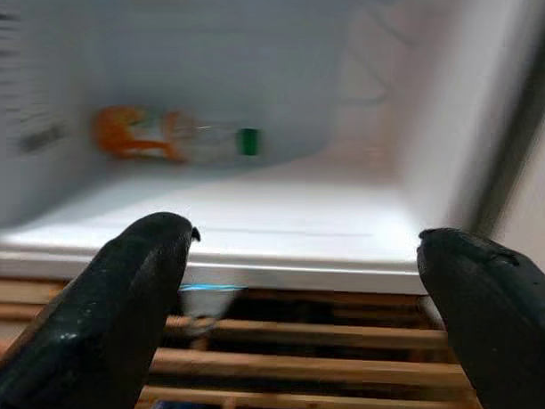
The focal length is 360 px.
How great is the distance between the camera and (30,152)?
0.312m

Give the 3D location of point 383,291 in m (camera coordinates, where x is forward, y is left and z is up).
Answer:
(0.266, -0.082, -0.065)

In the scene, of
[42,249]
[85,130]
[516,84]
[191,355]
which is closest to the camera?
[516,84]

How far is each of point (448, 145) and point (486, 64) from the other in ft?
0.184

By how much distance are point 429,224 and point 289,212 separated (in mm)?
112

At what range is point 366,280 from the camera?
0.864ft

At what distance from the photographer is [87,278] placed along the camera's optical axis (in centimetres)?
6.3

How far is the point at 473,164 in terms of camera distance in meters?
0.207

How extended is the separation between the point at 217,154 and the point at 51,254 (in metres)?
0.180

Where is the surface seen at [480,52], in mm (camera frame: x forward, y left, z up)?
(198, -116, 85)

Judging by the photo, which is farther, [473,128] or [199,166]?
[199,166]

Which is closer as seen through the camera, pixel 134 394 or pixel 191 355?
pixel 134 394

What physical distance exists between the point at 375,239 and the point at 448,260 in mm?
198

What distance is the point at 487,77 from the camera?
19.1 cm

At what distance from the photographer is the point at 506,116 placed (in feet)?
0.598

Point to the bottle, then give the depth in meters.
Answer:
[170, 138], 0.375 meters

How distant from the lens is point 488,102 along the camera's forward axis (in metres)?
0.190

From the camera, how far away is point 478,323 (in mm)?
73
